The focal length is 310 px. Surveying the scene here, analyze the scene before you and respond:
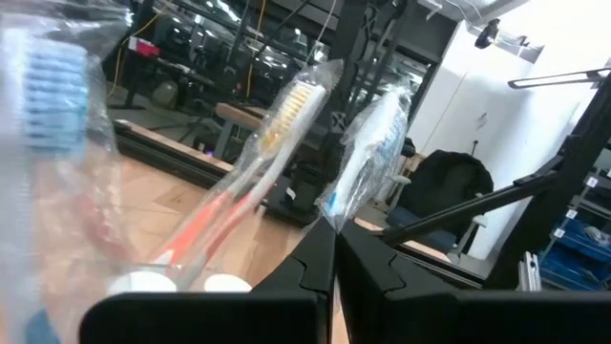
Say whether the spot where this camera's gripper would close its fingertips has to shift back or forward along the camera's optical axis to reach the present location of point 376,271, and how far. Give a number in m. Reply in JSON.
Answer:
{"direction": "back", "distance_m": 0.044}

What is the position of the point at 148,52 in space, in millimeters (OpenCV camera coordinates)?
(-1875, -1447, 3618)

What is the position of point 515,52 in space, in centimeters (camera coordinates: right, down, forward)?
(269.6, -159.3, 397.1)

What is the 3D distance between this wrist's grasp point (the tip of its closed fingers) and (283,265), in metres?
0.043

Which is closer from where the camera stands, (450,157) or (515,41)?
(450,157)

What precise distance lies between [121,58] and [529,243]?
15.088ft

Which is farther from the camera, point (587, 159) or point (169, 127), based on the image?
point (169, 127)

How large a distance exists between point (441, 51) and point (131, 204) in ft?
16.003

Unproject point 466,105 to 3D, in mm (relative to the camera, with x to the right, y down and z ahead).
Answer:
(2179, -949, 4214)

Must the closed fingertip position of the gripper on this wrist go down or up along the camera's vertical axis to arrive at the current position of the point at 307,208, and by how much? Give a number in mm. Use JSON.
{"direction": "down", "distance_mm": 34}

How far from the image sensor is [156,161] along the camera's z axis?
1.567ft

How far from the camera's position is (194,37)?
13.348 feet

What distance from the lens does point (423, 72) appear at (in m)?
4.463

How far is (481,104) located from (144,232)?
4692 mm

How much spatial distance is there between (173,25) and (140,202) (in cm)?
442.0

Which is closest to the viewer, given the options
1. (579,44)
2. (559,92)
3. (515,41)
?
(579,44)

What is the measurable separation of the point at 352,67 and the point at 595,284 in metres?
5.211

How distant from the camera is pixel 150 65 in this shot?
12.649 ft

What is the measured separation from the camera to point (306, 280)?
0.203 feet

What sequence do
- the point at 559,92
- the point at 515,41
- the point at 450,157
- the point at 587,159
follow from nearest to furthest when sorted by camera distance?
the point at 587,159 < the point at 450,157 < the point at 559,92 < the point at 515,41

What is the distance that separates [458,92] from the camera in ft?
13.896

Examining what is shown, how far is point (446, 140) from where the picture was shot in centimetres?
436.2

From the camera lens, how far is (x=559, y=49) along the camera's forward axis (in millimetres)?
3519

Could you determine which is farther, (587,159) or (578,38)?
(578,38)

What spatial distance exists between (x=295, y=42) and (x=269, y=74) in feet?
1.825

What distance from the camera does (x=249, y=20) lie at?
13.618ft

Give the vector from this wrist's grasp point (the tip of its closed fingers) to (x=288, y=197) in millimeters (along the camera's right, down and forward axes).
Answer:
(-40, 17, 388)
